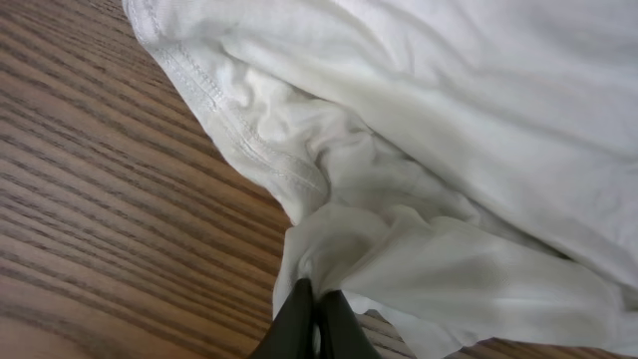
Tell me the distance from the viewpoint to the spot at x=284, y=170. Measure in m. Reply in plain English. Looks like 0.138 m.
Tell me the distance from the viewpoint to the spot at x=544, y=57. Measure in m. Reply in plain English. Looks like 0.148 m.
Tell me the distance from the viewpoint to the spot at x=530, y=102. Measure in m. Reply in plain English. Looks like 0.151 m.
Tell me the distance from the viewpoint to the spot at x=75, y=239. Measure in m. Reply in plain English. Looks like 0.140 m.
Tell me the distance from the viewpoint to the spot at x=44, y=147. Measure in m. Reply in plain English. Looks like 0.128 m.
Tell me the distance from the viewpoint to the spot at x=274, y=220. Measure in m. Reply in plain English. Looks like 0.151 m.
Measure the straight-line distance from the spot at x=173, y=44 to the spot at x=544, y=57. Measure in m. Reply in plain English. Roughly 0.161 m in a straight line.
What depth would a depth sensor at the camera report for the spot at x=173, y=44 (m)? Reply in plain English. 0.121 m.
